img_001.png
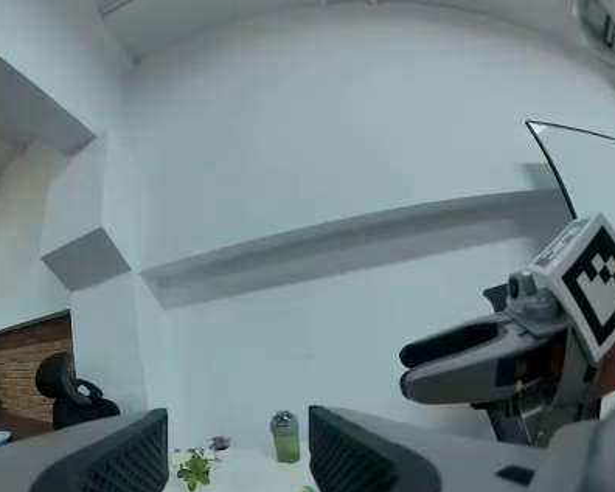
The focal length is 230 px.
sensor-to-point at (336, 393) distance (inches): 30.4
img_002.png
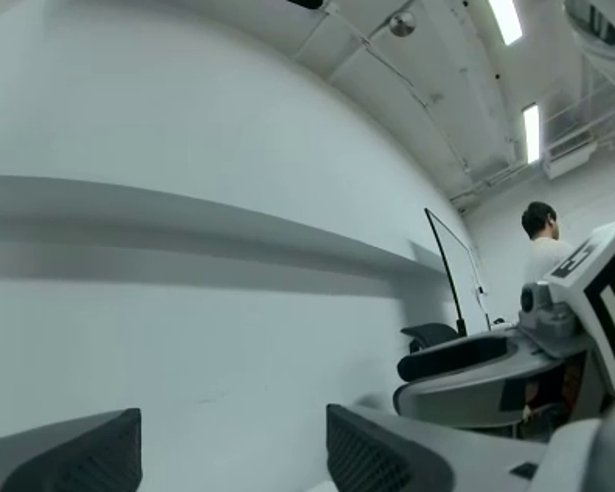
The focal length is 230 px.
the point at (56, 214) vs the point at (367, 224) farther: point at (367, 224)
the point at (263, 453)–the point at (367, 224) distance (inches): 33.3
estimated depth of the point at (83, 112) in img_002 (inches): 14.3
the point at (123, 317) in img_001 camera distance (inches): 26.0
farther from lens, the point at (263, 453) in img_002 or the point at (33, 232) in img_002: point at (263, 453) in img_002
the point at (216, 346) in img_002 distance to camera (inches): 19.9
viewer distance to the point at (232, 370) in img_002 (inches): 19.8
